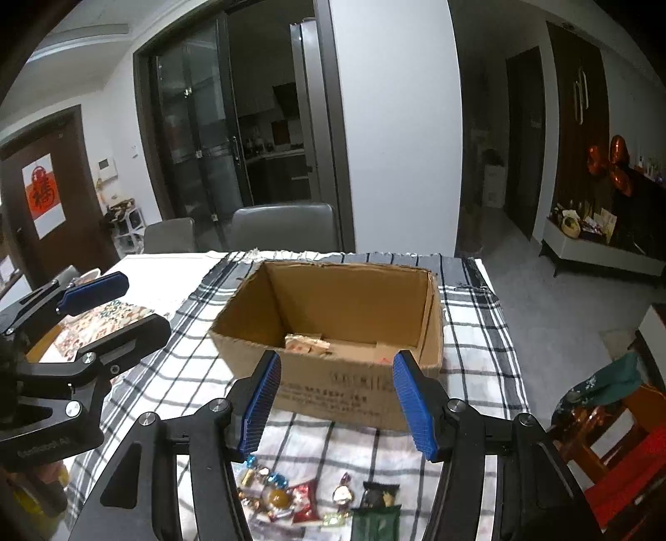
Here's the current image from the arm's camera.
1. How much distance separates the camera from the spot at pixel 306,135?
1.41 m.
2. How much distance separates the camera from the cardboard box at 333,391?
0.24 m.
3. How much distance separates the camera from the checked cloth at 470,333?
0.40 m.
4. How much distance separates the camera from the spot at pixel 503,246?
2.04 m.
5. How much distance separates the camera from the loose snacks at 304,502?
0.20 m.
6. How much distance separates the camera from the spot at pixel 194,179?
1.58 m.
